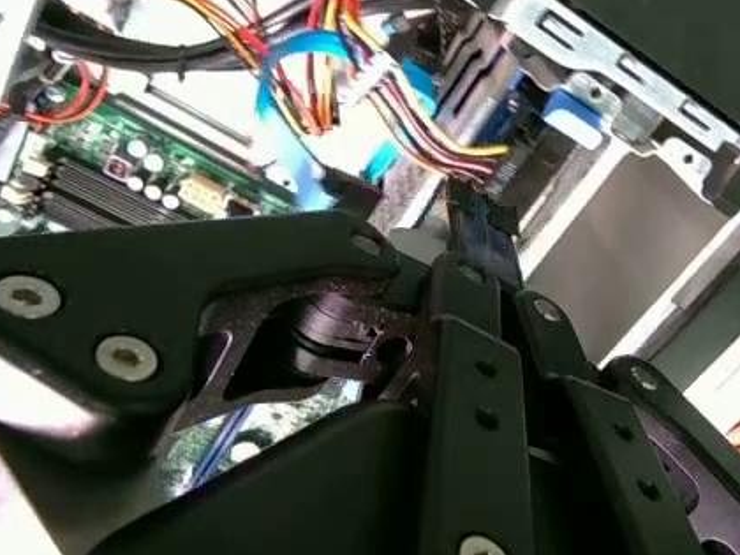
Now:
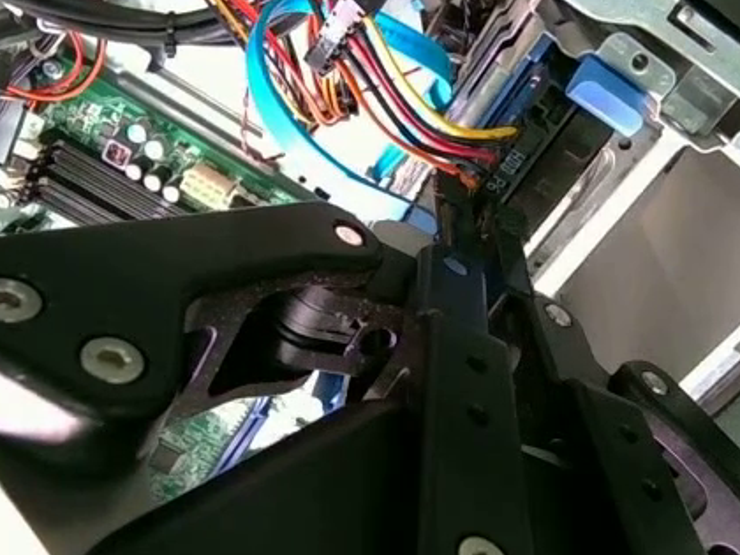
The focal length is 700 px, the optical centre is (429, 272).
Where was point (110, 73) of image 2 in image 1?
[108, 95]
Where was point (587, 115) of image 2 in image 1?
[558, 133]
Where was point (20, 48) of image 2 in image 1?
[30, 76]
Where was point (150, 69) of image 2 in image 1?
[147, 90]
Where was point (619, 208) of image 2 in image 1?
[581, 200]
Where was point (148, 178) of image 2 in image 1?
[149, 188]
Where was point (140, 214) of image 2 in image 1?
[139, 221]
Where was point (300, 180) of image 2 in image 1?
[284, 183]
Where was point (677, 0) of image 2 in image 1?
[622, 52]
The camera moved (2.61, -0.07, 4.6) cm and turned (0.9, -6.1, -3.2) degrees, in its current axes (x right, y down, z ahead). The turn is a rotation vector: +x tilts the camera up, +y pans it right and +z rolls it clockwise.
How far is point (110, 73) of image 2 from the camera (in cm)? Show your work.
Same point in image 1: (108, 95)
Lens distortion: small
Corrected for the turn = (108, 95) rotated by (-0.9, 6.1, 3.2) degrees = (205, 99)
Shift in x = 205 - 110 = 95 px
Pixels from centre = 205 - 429 = -224 px
Depth = (focal length * move right - pixels from centre * move ahead) / shift = (700 * 2.61 - (-224) * 4.6) / 95 = (1827 - (-1030.4)) / 95 = 2857.4 / 95 = 30.1 cm
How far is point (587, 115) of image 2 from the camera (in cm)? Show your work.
Same point in image 1: (558, 133)
Lens distortion: small
Corrected for the turn = (558, 133) rotated by (-0.9, 6.1, 3.2) degrees = (644, 151)
Shift in x = 644 - 587 = 57 px
Pixels from centre = 644 - 429 = 215 px
Depth = (focal length * move right - pixels from centre * move ahead) / shift = (700 * 2.61 - 215 * 4.6) / 57 = (1827 - 989) / 57 = 838 / 57 = 14.7 cm
